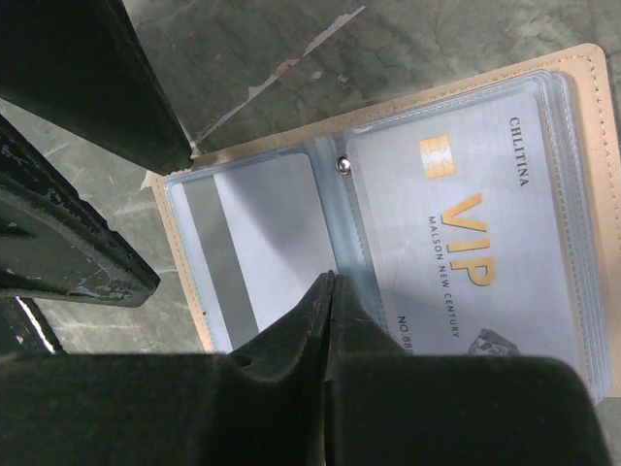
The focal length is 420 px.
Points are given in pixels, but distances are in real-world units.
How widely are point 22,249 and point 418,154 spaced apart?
98 mm

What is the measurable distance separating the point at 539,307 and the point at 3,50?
0.534ft

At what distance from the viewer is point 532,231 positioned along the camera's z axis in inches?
4.28

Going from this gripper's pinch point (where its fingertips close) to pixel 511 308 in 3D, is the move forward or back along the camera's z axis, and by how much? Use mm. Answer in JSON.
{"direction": "back", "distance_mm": 33}

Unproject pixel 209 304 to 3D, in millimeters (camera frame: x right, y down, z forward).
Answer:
(-39, 28, 169)

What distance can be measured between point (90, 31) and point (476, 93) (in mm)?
104

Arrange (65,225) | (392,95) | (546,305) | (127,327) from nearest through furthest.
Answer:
(65,225), (546,305), (392,95), (127,327)

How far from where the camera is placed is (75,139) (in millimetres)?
193

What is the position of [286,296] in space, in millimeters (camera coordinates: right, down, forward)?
(-8, 23, 157)

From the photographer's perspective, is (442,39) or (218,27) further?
(218,27)

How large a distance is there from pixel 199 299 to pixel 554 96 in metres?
0.14

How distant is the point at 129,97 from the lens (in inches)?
5.16

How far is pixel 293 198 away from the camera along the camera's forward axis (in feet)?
0.49

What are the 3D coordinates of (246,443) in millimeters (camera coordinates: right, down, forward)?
(-6, 22, 44)

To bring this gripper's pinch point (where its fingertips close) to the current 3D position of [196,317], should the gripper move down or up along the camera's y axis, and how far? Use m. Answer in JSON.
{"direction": "down", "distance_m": 0.019}

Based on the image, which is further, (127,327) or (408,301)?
(127,327)

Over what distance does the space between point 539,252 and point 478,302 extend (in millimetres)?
23

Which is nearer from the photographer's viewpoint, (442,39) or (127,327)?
(442,39)

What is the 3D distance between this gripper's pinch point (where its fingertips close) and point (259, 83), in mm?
75

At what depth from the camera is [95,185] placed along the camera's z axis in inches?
7.67

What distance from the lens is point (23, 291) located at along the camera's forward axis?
105 millimetres

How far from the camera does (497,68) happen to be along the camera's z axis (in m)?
0.12

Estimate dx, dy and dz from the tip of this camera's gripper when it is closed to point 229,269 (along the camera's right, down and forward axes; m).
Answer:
(-0.039, -0.004, 0.013)

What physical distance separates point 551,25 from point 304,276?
109 millimetres

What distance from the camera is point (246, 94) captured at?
15.3 centimetres

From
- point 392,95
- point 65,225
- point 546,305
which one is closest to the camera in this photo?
point 65,225

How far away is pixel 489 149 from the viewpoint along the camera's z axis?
0.356ft
